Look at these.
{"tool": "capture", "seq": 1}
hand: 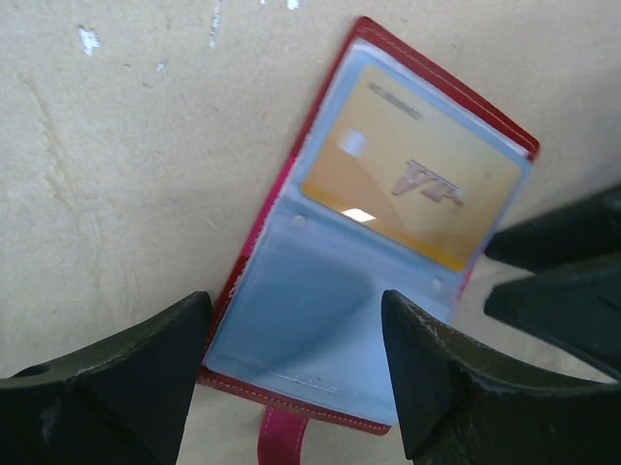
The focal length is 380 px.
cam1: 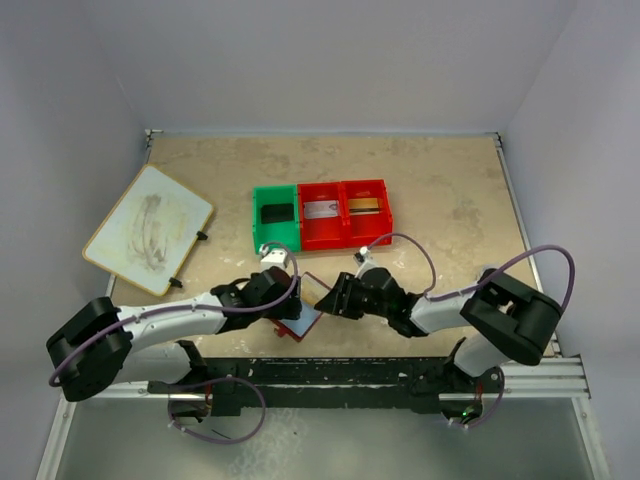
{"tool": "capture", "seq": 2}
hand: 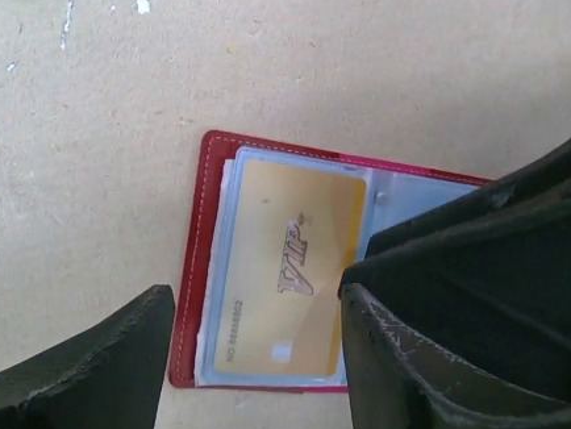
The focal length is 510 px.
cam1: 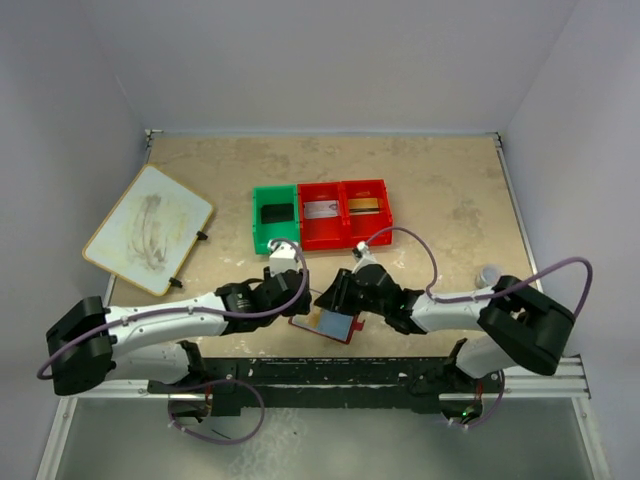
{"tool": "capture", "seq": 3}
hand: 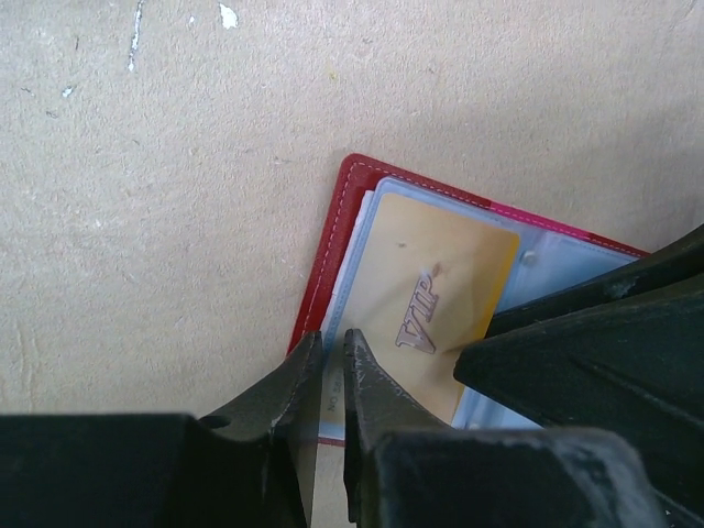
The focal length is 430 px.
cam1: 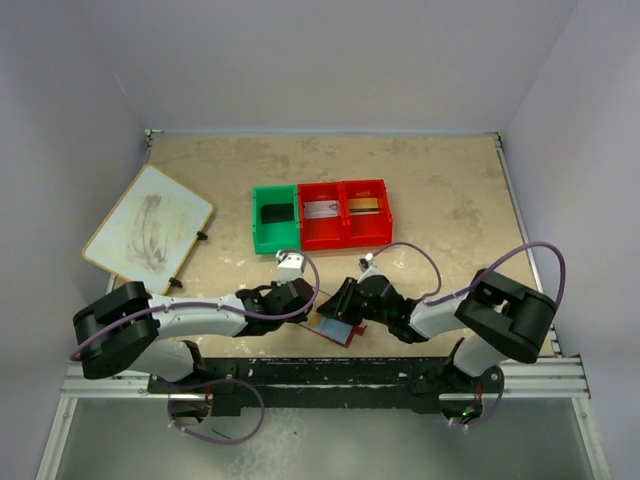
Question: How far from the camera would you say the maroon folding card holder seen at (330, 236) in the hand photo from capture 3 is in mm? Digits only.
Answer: 149

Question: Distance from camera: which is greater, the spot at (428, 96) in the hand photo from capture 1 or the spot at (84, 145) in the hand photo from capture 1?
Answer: spot at (428, 96) in the hand photo from capture 1

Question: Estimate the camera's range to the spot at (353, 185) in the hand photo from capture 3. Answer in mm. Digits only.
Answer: 147

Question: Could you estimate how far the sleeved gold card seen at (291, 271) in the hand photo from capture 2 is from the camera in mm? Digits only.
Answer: 218

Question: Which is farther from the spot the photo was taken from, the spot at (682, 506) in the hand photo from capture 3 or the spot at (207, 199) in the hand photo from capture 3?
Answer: spot at (207, 199) in the hand photo from capture 3

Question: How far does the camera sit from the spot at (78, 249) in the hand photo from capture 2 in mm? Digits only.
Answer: 196

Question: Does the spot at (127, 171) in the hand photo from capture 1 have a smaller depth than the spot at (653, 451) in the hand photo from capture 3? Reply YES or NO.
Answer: NO.

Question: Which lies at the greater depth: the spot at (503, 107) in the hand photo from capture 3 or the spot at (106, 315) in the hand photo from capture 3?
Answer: spot at (503, 107) in the hand photo from capture 3

